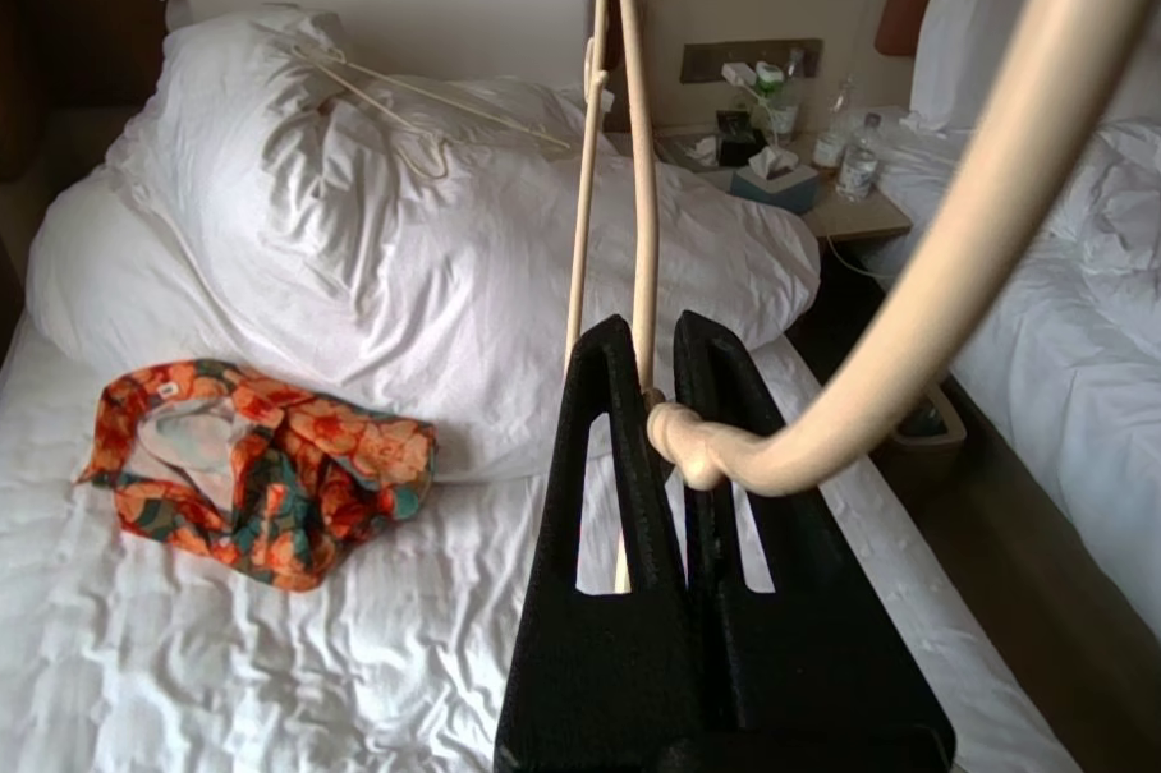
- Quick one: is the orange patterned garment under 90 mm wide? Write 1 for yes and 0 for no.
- 0
